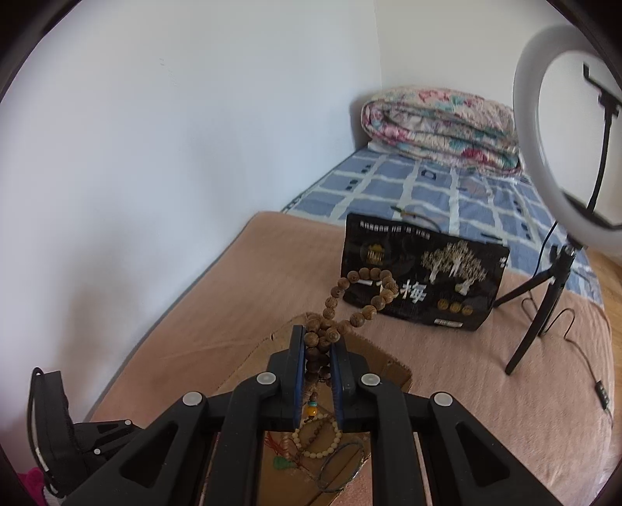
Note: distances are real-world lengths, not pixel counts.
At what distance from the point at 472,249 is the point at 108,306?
568 millimetres

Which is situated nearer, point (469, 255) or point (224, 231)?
point (469, 255)

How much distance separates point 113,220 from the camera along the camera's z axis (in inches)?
10.91

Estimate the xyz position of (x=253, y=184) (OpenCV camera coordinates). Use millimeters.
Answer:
(-144, -206, 539)

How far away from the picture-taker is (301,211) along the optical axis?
0.631 metres

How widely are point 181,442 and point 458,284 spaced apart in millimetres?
337

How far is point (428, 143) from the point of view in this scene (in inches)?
30.67

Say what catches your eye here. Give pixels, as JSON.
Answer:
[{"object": "ring light", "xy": [544, 129]}, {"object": "beads", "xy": [350, 308]}]

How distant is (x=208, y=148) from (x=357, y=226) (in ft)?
1.079

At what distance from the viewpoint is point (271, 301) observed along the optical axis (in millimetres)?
403

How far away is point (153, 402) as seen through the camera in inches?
10.89

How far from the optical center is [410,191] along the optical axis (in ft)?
2.148

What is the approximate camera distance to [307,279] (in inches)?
16.98

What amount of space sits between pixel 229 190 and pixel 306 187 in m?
0.318

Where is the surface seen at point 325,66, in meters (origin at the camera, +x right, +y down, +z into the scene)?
(0.040, -0.686, 0.588)

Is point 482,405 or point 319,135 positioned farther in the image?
point 319,135

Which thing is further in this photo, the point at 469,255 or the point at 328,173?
the point at 328,173

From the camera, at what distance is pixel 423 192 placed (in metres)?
0.644
